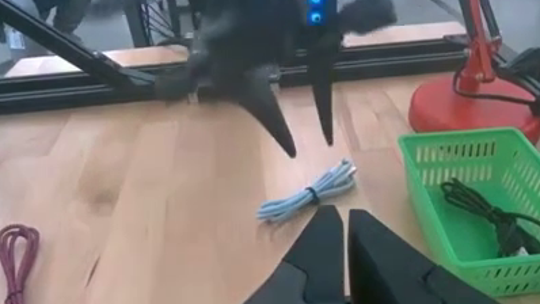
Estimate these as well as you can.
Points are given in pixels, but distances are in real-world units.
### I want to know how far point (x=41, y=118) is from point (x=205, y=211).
Close to 11.9 inches.

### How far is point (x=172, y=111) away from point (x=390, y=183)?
It's about 11.6 inches.

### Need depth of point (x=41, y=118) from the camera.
I'd say 23.2 inches.

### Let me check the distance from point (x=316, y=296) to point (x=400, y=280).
~0.6 inches

